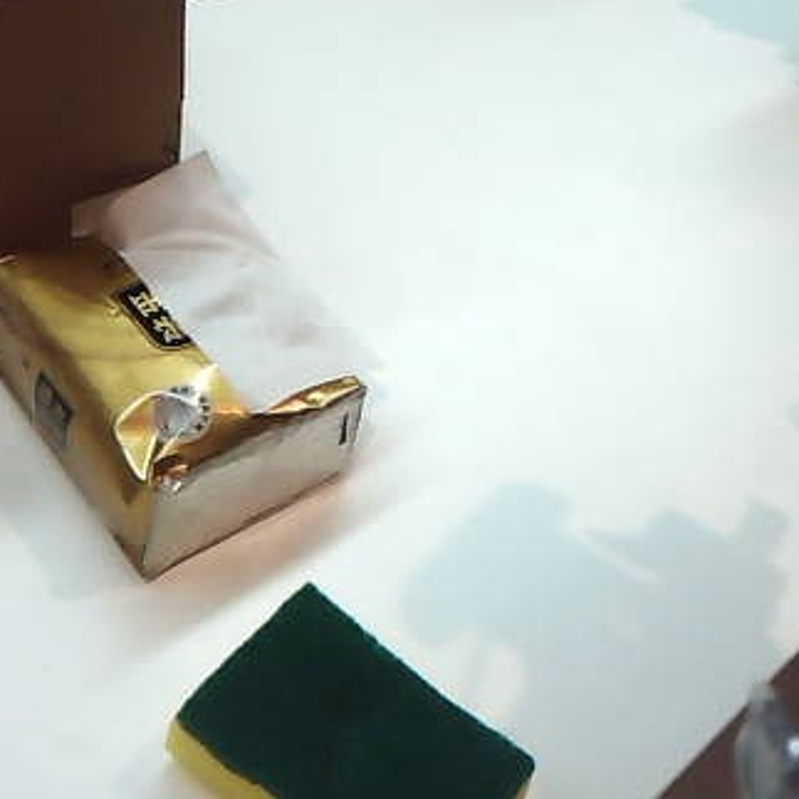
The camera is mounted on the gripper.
Input: Which way should the gripper drift, right or left, to bump into the tissue pack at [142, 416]?
Output: left
Input: To set a cup at the far left of the pair in the image, next to which object should it go, the tissue pack or the sponge?
Output: the tissue pack
Input: Tearing strips off a print of this image starting at its bottom, which of the tissue pack or the sponge is torn away first?
Output: the sponge
